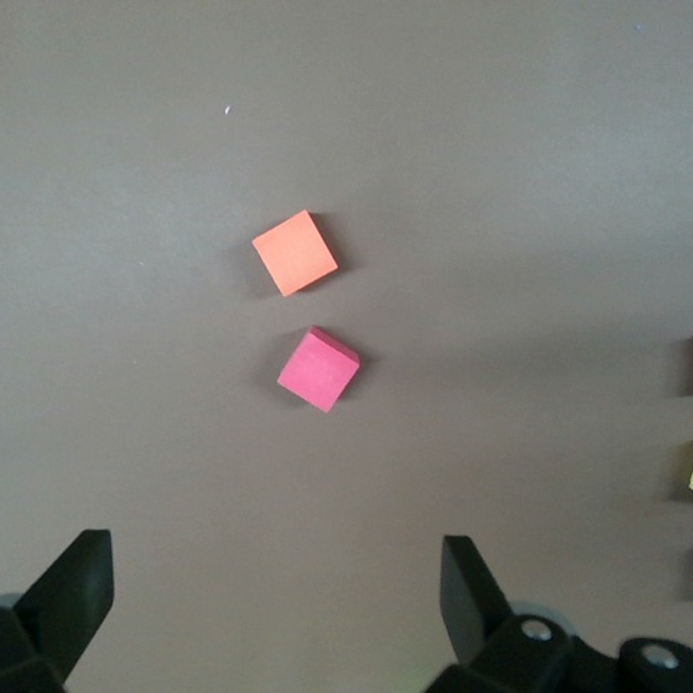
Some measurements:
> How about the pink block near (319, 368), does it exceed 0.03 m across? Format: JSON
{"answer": true}
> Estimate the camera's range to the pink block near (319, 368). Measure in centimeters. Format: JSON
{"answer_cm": 55.1}
